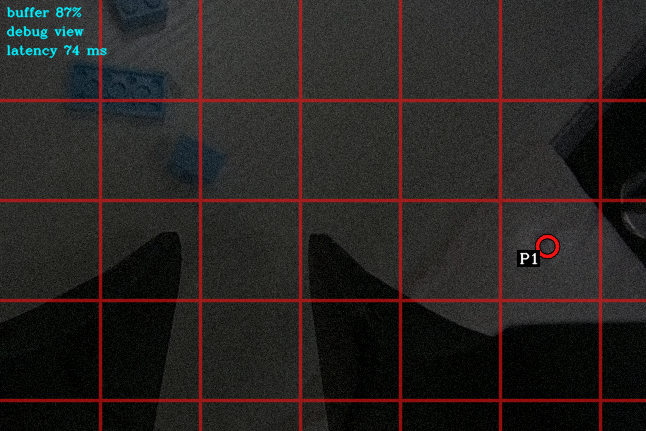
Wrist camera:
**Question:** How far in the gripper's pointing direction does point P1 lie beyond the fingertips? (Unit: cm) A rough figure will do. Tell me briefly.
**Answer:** Around 3 centimeters forward.

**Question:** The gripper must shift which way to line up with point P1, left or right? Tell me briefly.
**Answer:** Right, no doubt.

